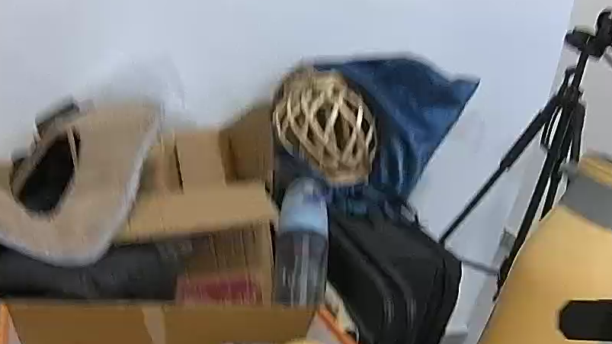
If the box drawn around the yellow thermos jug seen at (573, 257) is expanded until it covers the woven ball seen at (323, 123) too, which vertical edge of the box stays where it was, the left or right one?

right

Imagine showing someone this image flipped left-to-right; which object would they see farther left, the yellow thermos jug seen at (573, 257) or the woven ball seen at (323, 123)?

the yellow thermos jug

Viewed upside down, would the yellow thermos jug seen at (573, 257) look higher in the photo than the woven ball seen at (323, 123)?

yes

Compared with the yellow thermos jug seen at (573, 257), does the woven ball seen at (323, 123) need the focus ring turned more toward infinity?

yes

